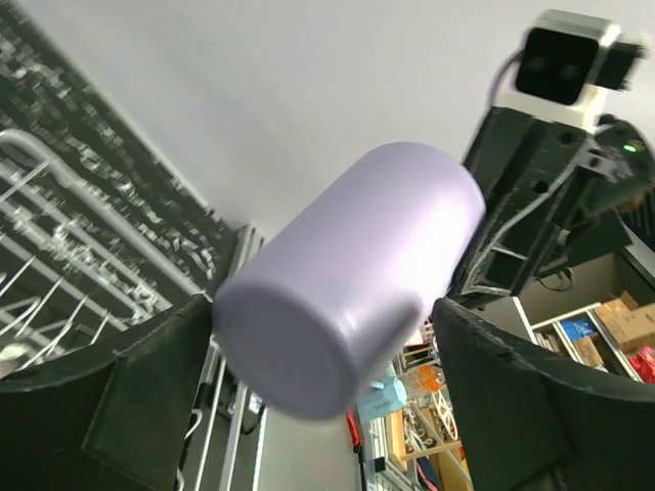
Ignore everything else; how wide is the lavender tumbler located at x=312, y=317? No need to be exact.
6 cm.
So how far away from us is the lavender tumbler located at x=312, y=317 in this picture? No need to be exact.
12 cm.
